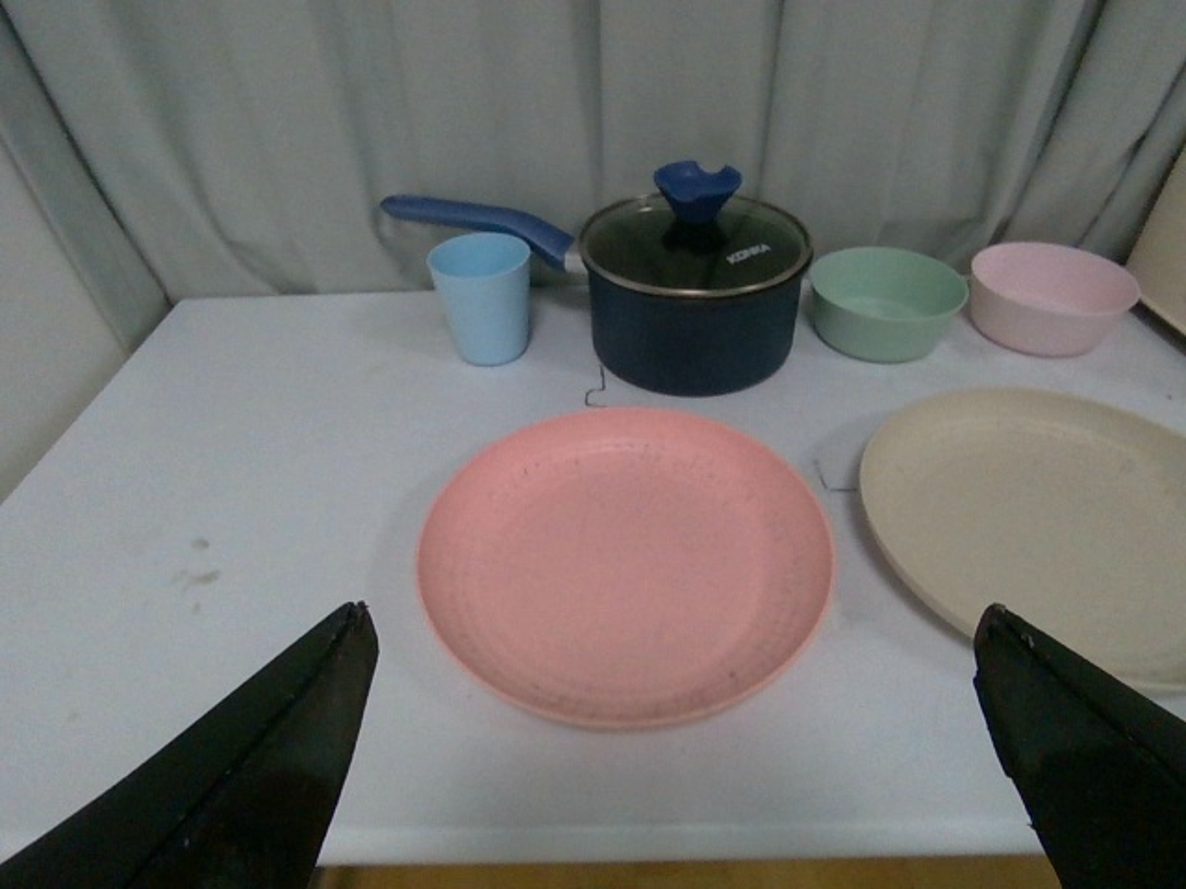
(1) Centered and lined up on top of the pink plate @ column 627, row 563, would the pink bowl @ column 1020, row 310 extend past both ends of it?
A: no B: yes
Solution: A
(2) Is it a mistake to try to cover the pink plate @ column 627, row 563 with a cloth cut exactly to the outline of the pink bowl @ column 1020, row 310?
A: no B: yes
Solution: B
